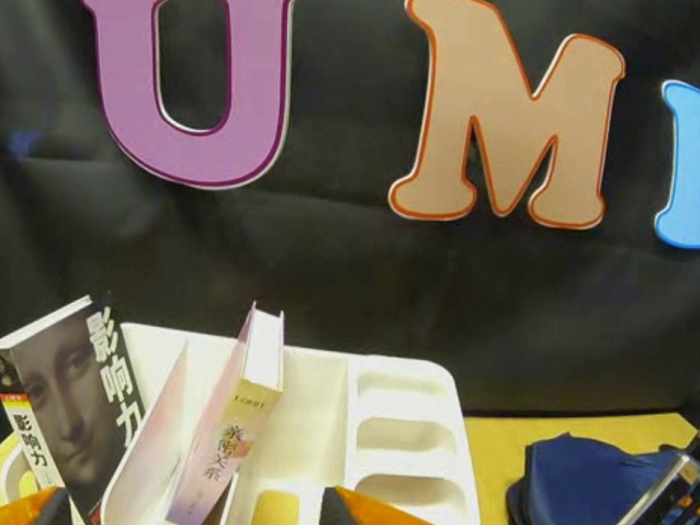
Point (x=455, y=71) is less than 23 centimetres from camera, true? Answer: No.
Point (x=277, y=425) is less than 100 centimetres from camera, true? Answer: Yes.
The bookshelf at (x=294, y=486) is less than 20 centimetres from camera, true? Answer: No.
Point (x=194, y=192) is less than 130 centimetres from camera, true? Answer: Yes.
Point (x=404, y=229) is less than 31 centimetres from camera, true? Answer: No.
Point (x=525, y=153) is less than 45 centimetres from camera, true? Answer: No.
